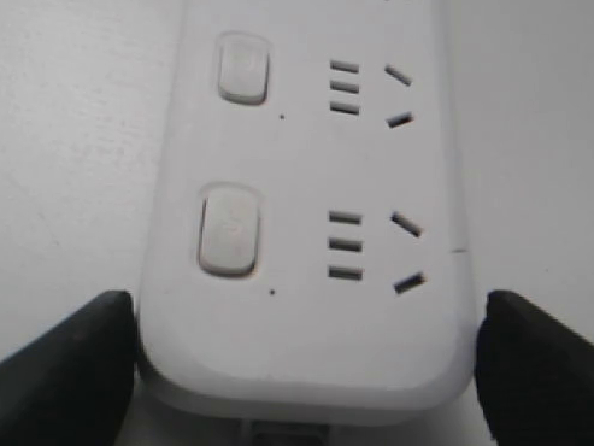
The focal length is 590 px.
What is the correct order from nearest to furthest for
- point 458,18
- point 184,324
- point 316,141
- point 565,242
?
1. point 184,324
2. point 316,141
3. point 565,242
4. point 458,18

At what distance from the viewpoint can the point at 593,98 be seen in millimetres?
213

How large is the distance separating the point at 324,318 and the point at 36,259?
0.234ft

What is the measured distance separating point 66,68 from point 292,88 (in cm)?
6.8

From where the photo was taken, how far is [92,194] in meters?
0.152

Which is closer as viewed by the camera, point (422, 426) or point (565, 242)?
point (422, 426)

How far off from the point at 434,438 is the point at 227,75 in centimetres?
10.2

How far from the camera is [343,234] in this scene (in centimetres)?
12.7

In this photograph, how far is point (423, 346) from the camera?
121 millimetres

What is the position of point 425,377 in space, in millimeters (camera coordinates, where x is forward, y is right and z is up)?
(120, 26, -31)

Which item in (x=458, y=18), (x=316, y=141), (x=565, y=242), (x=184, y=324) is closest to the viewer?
(x=184, y=324)

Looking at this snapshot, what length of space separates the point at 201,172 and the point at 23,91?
65 millimetres

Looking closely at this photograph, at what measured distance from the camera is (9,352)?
0.133 meters

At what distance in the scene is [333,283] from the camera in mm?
122

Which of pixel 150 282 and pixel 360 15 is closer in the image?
pixel 150 282

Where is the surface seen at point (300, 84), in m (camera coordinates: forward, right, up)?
(0.142, 0.001, 0.033)

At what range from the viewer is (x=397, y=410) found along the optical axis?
0.119 meters

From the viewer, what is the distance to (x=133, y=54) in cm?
17.1

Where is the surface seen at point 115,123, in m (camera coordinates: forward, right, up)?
(0.161, -0.049, 0.027)

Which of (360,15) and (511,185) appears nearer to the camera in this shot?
(360,15)

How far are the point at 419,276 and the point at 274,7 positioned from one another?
0.254ft

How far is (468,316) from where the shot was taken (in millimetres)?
126
